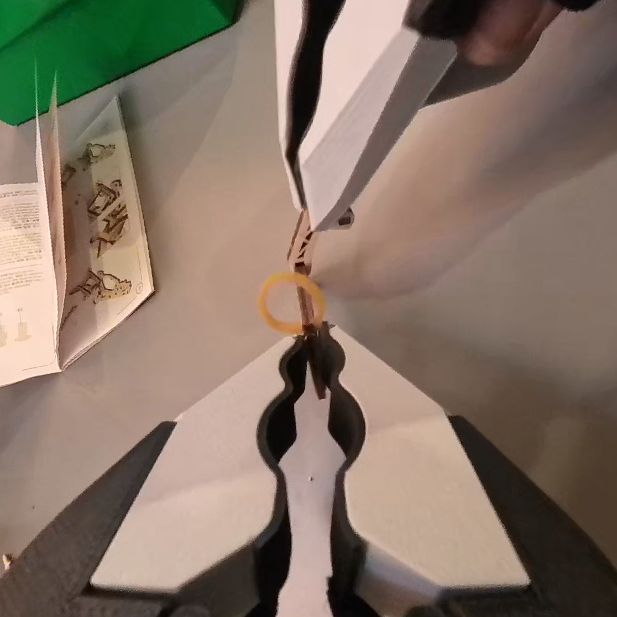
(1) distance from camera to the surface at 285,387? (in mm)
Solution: 103 millimeters
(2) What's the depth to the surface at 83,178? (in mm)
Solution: 313 millimeters
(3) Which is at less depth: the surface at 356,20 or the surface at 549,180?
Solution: The surface at 356,20
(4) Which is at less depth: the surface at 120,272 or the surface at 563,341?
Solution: The surface at 563,341
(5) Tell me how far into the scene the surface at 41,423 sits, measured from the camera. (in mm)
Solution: 260 millimeters
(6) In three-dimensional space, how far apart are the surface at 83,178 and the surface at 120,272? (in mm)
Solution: 94 millimeters
